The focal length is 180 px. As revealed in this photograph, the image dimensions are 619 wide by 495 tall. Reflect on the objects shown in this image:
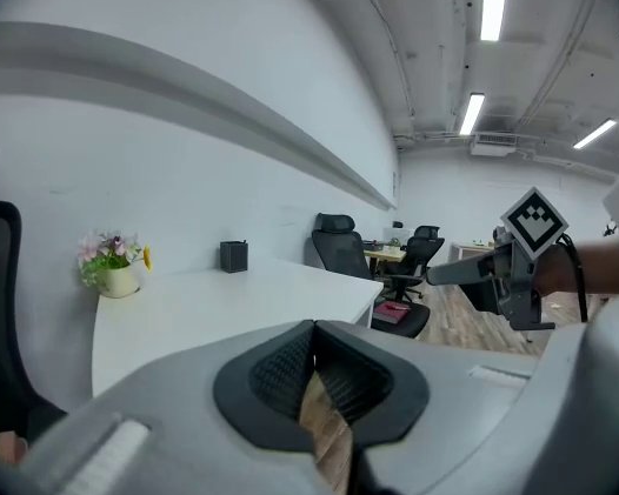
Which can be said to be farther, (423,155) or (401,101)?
(423,155)

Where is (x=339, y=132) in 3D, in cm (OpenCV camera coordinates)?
(23.7, -91.5, 123.2)

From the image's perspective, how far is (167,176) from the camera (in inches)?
19.75

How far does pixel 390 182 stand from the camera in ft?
10.961

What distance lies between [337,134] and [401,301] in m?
1.316

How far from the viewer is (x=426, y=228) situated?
1.845 metres

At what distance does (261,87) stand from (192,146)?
0.389 metres

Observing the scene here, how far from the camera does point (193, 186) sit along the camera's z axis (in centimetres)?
59.0

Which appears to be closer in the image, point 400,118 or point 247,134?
point 247,134

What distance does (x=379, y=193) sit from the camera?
2.550 meters

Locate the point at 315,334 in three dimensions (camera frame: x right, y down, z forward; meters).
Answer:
(0.004, 0.052, 0.101)

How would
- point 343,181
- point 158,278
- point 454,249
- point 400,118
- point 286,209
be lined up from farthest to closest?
point 454,249 → point 400,118 → point 343,181 → point 286,209 → point 158,278

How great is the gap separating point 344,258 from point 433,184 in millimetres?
4701

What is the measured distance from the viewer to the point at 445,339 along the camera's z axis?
4.489 ft

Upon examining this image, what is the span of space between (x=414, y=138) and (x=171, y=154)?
5.064 meters

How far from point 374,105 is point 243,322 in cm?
326.7

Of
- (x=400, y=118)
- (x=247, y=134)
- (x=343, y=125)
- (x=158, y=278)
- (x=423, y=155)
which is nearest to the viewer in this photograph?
(x=158, y=278)

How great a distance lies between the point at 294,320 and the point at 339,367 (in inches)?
12.62

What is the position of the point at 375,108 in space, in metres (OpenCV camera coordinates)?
(1.072, -2.232, 2.275)

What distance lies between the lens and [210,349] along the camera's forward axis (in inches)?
2.80

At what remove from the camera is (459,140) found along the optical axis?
11.472ft

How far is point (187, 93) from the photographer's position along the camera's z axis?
46.3 cm

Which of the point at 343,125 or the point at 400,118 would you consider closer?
the point at 343,125
